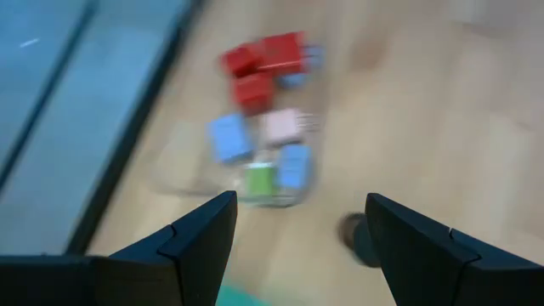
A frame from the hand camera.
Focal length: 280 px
The range from the camera to point 178,26 is 414 mm.
Taking depth into account, point 218,178 and point 62,252 are 241 mm apart.
From the lens, point 218,178 is about 373 mm away.
Point 191,240 sits 66 mm from the camera.
distance from point 178,26 to point 406,37 is roughly 331 mm
Relative to the camera, point 406,37 sits at a depth of 374 mm.
The distance from the camera to point 62,252 comes out to 377 mm.
